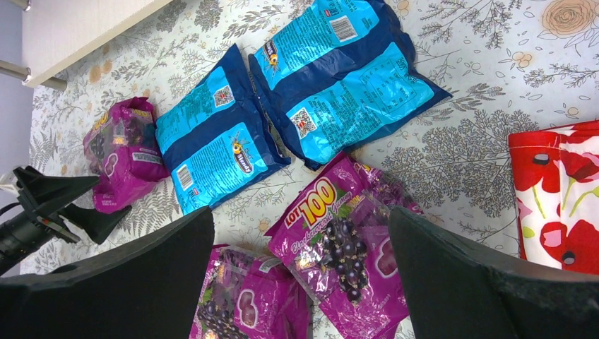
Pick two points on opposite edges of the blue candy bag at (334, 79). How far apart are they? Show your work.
Physical span ~ 17.6 cm
Endpoints: (272, 121), (404, 33)
Span in pixels = sqrt((404 - 272)**2 + (121 - 33)**2) = 159 px
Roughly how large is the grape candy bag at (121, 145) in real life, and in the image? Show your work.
Physical span ~ 14.8 cm
Endpoints: (112, 106), (134, 201)
Span in pixels = sqrt((134 - 112)**2 + (201 - 106)**2) = 98 px
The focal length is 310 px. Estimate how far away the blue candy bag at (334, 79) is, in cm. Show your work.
Depth = focal length * physical span / span in pixels = 310 * 17.6 / 159 = 34.3 cm
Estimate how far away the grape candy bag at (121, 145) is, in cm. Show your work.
Depth = focal length * physical span / span in pixels = 310 * 14.8 / 98 = 46.8 cm
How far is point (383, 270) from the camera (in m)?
0.278
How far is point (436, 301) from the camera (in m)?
0.095
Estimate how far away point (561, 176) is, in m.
0.242
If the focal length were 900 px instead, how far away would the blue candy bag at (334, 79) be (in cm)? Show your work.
Depth = focal length * physical span / span in pixels = 900 * 17.6 / 159 = 99.6 cm
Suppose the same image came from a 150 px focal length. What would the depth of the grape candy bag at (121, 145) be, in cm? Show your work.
Depth = focal length * physical span / span in pixels = 150 * 14.8 / 98 = 22.7 cm
